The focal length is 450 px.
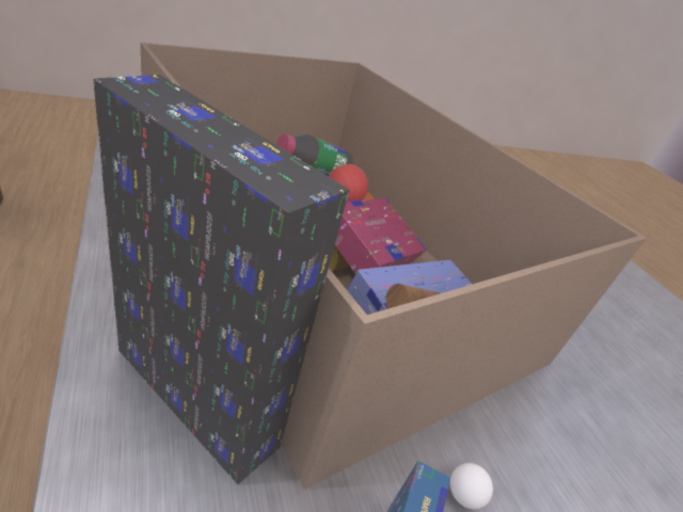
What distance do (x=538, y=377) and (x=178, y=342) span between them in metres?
0.472

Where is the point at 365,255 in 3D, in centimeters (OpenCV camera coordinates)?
(3.1, -0.1, 56.7)

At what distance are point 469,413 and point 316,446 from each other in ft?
0.757

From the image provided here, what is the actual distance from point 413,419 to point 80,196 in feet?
6.348

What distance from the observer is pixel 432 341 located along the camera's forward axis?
0.362 metres

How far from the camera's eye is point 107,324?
0.510 m

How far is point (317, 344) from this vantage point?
1.130 feet

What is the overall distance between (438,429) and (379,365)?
0.214 meters

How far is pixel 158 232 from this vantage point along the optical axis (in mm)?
333

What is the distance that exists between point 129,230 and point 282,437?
23.6cm

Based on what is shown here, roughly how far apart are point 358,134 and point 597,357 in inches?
22.76

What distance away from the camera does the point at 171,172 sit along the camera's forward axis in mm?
293

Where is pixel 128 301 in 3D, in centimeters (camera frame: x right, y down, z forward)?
(-20.0, 4.3, 41.8)

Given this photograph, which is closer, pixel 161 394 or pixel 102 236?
pixel 161 394

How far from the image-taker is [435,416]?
1.614 ft

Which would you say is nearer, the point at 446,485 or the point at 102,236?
the point at 446,485

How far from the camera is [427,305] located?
317 millimetres

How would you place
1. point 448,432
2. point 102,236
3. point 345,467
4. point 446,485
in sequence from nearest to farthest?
point 446,485
point 345,467
point 448,432
point 102,236

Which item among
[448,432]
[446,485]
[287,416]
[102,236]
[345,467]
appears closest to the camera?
[446,485]

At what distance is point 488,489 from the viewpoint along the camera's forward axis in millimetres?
417

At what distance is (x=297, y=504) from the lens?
1.316ft

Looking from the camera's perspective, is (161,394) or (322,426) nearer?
(322,426)

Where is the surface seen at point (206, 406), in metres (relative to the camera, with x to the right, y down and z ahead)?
(-0.117, 0.131, 0.387)
